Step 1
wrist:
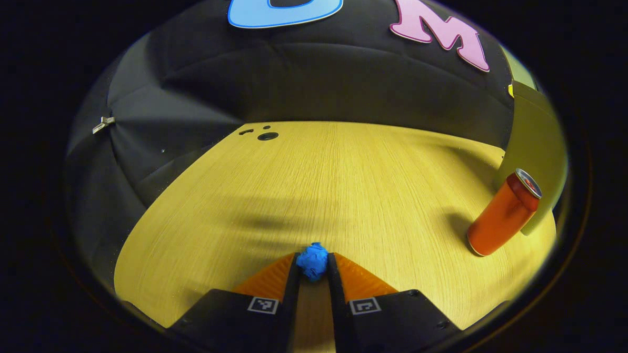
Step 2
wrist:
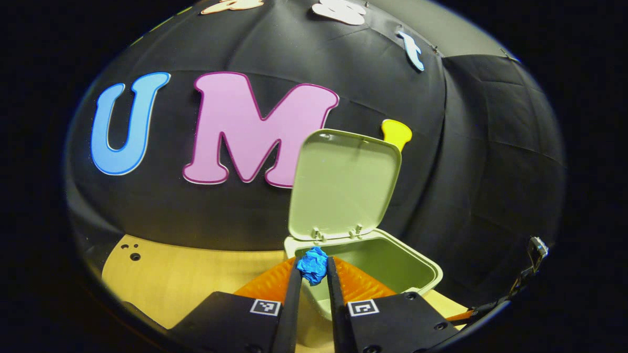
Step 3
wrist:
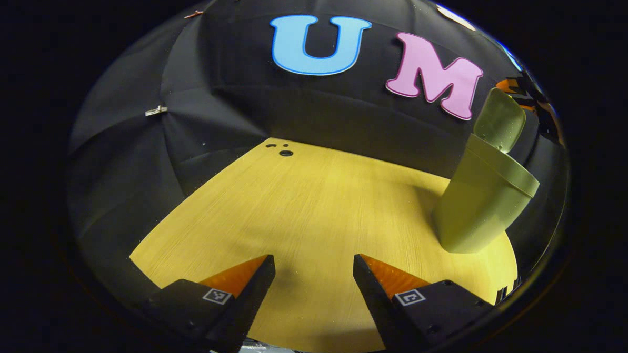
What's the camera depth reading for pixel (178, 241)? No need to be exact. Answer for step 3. 23 cm
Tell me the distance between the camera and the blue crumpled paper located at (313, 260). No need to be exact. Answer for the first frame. 12 cm
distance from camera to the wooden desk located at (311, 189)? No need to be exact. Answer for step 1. 23 cm
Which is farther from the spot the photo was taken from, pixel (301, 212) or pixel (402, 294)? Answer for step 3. Pixel (301, 212)
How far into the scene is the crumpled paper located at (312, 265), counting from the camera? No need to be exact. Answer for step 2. 12 cm
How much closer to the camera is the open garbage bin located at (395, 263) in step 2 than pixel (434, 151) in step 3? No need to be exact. 30 cm
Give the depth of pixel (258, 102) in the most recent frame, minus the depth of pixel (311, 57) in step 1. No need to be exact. 28 cm
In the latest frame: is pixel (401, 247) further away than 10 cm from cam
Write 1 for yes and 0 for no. 1
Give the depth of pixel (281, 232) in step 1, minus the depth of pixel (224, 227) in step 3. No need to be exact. -13 cm
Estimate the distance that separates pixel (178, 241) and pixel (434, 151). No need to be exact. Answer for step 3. 86 cm
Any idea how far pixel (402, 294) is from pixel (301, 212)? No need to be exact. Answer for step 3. 32 cm
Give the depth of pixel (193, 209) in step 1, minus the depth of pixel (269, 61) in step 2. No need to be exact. -13 cm
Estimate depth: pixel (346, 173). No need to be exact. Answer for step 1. 26 cm
